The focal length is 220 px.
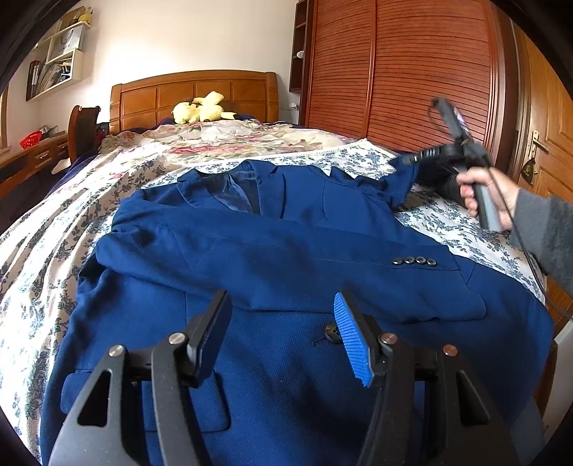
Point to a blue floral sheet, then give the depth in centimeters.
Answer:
(447,222), 36.7 centimeters

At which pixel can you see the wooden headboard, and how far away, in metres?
[193, 93], 1.365 metres

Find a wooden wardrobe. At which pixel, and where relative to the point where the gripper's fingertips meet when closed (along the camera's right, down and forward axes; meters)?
(411, 72), offset (0.579, -0.792, 0.527)

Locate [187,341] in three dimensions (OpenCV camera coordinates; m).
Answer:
(-0.037, 0.039, 0.072)

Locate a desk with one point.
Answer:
(32, 153)

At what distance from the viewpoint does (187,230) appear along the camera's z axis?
268mm

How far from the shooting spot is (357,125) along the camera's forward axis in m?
1.095

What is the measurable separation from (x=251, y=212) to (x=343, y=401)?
282mm

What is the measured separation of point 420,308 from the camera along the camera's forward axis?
0.157m

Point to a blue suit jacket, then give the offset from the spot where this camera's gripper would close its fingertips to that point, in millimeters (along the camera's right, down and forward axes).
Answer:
(271, 251), offset (-14, -21, 109)

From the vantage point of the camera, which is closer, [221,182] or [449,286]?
[449,286]

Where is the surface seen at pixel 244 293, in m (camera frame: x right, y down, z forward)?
(-0.034, 0.046, 0.180)

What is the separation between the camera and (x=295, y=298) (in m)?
0.176

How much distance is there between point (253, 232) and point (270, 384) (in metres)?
0.192

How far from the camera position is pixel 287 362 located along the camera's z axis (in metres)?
0.127

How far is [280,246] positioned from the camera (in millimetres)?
250

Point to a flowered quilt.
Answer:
[214, 143]

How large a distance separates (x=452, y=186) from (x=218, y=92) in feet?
5.770

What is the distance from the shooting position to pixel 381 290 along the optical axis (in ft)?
0.607

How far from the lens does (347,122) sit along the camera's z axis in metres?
1.165

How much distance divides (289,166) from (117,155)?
96.5 centimetres

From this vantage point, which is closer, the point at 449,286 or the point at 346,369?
the point at 346,369

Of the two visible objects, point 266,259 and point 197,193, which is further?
point 197,193
